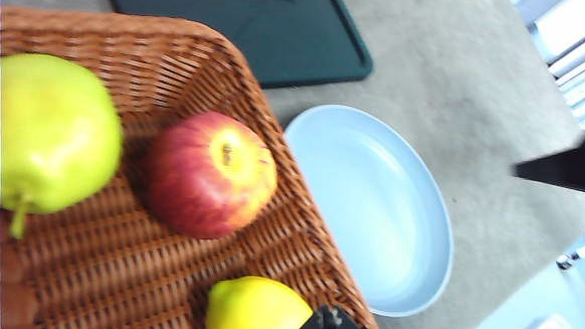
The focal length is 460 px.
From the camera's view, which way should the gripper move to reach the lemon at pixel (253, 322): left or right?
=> Left
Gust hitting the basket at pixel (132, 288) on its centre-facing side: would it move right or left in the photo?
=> Left
